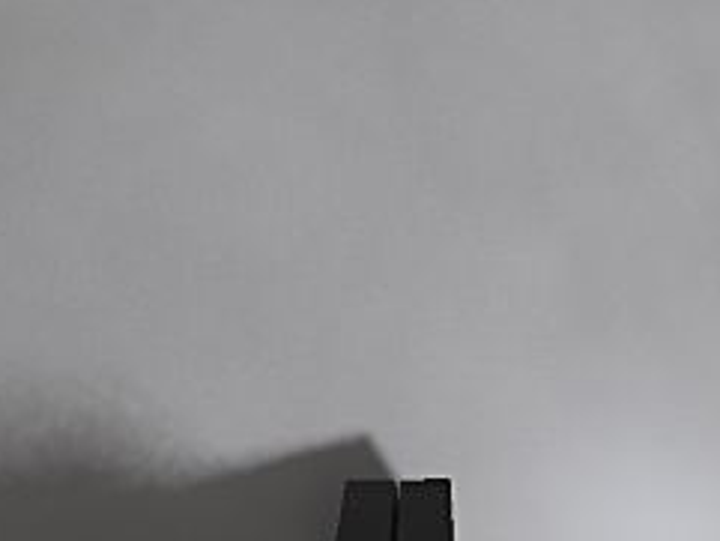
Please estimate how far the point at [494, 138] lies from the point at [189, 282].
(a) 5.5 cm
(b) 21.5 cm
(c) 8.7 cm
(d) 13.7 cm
a
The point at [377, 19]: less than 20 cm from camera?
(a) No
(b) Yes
b
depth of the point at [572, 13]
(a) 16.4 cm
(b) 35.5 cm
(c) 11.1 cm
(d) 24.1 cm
c
